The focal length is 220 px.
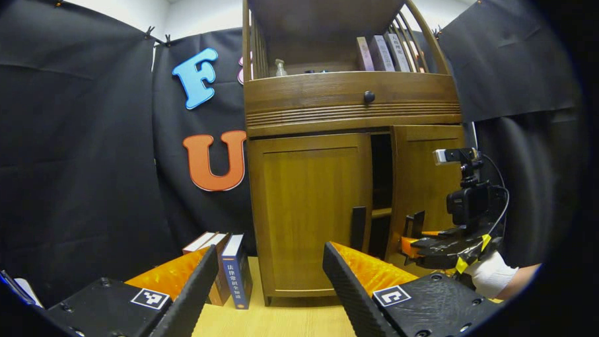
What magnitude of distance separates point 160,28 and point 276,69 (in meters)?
1.256

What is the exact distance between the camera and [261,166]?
44.4 cm

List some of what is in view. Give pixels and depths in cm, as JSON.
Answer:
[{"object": "small bottle", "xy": [280, 68], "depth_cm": 71.1}, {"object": "shoe cabinet", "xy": [349, 138], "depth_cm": 43.1}]

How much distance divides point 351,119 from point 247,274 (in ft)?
1.867

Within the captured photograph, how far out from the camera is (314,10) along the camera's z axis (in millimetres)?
538

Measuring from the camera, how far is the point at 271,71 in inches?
29.48

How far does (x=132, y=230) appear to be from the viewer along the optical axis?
2.100 feet

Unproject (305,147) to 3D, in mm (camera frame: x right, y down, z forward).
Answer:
(13, -50, 435)

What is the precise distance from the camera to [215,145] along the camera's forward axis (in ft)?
2.895

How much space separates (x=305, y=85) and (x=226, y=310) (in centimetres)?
74.4

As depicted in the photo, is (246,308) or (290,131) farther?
(246,308)

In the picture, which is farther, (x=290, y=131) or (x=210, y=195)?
(x=210, y=195)

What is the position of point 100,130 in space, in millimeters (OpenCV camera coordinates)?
(-744, -148, 516)

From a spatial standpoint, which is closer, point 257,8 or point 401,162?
point 401,162

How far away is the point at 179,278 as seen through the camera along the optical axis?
0.090m

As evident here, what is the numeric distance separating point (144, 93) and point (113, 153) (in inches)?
14.46

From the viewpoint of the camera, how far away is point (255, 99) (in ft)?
1.411

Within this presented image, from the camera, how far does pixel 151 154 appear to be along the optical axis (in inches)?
31.11
